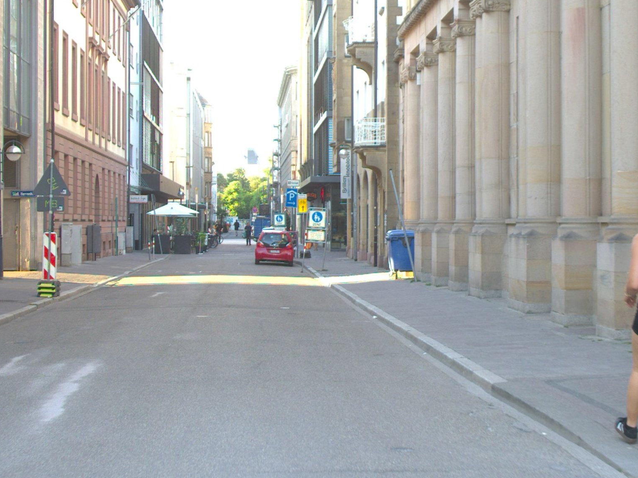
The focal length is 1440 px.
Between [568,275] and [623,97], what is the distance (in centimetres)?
274

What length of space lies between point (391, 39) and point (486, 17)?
67.2ft

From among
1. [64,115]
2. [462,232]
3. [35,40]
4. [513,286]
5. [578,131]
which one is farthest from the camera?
[64,115]

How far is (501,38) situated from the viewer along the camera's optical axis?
1107 inches

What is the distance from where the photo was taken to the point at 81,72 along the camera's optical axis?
174 feet

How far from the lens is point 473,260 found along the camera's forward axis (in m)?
31.6

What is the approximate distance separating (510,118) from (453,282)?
19.3 feet

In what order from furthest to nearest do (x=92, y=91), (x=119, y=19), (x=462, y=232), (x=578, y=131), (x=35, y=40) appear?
(x=119, y=19) → (x=92, y=91) → (x=35, y=40) → (x=462, y=232) → (x=578, y=131)

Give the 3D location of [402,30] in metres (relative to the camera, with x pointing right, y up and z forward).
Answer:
(2.82, 7.02, 48.69)

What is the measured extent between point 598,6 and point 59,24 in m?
29.8

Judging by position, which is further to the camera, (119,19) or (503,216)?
(119,19)

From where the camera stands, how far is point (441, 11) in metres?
37.2

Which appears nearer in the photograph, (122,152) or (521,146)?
(521,146)

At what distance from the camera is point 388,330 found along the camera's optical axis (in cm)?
2053

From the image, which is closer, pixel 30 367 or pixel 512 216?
pixel 30 367

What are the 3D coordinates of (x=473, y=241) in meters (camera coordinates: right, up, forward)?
(3.38, -0.04, 31.62)

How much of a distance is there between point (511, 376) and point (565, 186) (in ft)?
34.3

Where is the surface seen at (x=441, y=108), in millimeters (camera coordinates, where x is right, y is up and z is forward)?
(3205, 3401, 37754)

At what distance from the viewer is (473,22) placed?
104ft

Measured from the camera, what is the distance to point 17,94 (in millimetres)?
38752

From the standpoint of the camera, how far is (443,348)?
58.9 ft

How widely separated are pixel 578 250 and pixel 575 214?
255cm

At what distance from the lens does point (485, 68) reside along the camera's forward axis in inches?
1248
